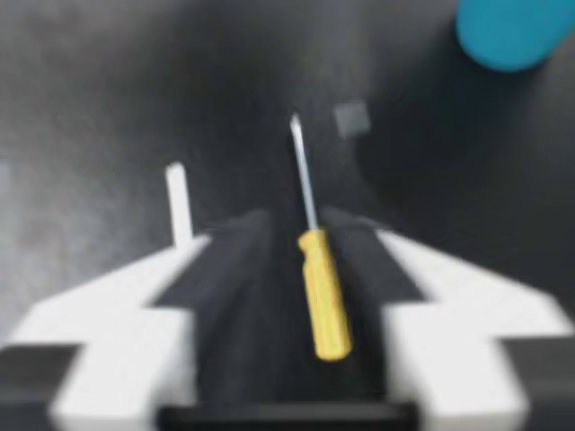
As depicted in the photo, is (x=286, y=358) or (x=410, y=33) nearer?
(x=286, y=358)

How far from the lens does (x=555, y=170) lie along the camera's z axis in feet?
1.089

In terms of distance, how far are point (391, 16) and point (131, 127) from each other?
0.581ft

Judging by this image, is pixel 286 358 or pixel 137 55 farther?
pixel 137 55

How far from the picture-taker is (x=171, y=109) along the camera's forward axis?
1.141 ft

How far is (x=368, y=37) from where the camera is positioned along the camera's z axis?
35.9 centimetres

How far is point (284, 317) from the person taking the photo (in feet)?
1.022

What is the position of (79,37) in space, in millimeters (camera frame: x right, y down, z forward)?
(-131, -120, 366)

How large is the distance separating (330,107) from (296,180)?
0.168 feet

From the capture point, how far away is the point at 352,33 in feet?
1.181

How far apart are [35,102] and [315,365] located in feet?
0.760

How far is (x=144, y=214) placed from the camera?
0.331m

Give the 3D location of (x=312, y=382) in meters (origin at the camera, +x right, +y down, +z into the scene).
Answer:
(0.015, 0.085, 0.305)

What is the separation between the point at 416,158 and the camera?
1.094 ft

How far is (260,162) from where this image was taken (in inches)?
13.22

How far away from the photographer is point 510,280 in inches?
12.44

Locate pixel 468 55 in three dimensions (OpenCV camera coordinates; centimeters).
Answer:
(11.4, -10.5, 35.5)

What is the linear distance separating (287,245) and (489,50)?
0.549ft

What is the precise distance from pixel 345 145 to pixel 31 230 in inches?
7.45

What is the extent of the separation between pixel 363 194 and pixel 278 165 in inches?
2.06
